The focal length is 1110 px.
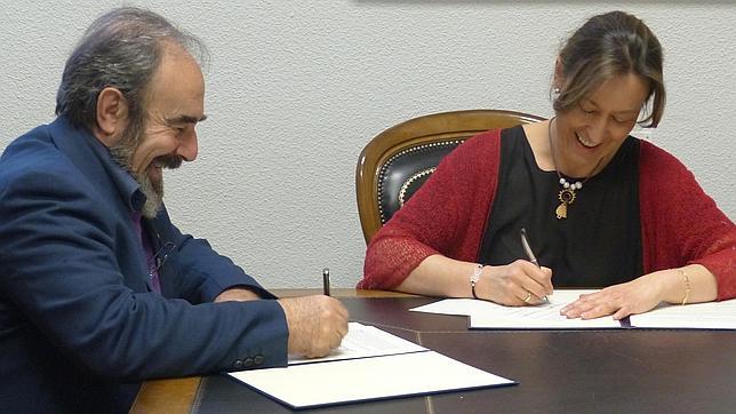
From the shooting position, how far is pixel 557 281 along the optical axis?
7.91 feet

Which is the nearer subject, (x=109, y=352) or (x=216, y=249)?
(x=109, y=352)

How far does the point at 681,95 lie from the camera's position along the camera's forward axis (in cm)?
304

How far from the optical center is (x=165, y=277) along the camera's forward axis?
6.73 ft

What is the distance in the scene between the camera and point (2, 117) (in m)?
2.99

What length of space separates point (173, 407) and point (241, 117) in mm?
1690

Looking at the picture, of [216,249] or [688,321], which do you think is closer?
[688,321]

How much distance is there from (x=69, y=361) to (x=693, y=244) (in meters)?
1.31

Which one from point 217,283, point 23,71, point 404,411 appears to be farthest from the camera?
point 23,71

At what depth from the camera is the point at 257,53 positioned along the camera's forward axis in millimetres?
2973

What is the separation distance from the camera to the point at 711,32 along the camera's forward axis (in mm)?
3016

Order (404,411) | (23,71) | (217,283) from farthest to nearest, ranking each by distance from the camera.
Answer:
(23,71)
(217,283)
(404,411)

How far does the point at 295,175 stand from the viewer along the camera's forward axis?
301 centimetres

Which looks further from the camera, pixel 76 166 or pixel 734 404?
pixel 76 166

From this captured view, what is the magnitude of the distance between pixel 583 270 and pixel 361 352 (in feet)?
3.03

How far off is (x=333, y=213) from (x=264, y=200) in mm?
190

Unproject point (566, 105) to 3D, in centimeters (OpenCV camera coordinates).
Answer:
(41, -21, 229)

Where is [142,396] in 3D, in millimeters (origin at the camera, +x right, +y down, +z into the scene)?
(-293, 245, 1440)

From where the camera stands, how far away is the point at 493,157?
8.18ft

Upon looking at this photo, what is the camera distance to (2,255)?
1.54m

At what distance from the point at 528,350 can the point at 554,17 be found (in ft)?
5.09

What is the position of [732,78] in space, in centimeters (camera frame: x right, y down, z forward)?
(99, -35, 304)

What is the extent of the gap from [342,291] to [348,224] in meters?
0.79
